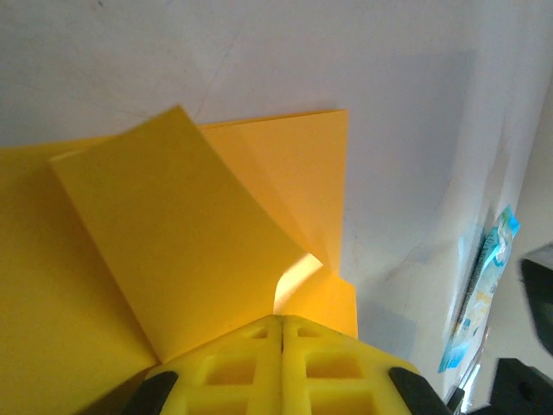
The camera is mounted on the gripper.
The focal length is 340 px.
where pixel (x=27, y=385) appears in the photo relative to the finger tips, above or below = Below
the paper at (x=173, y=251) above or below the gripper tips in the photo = Above
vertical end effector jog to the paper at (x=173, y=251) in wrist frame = Up by 37 mm
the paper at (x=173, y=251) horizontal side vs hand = Left
